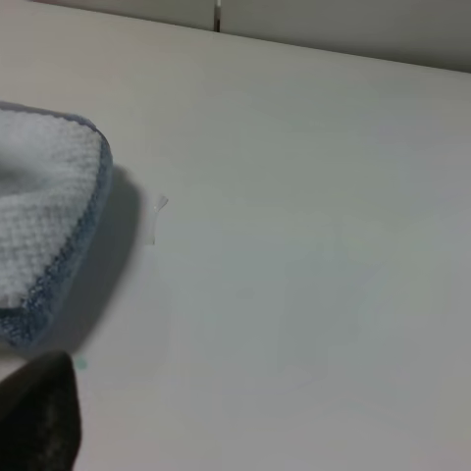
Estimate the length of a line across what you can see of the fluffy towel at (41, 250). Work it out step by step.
Real size ≈ 16.3 cm
Edge pixels: (41, 110), (41, 335)
Size in pixels = 335 - 110 = 225 px
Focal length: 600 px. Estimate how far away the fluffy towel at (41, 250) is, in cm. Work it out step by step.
Depth = focal length * real size / size in pixels = 600 * 16.3 / 225 = 43.5 cm
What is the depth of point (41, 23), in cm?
61.8
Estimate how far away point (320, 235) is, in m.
0.491
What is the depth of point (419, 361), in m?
0.428
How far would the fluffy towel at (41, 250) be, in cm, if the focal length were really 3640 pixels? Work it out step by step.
Depth = focal length * real size / size in pixels = 3640 * 16.3 / 225 = 263.7 cm
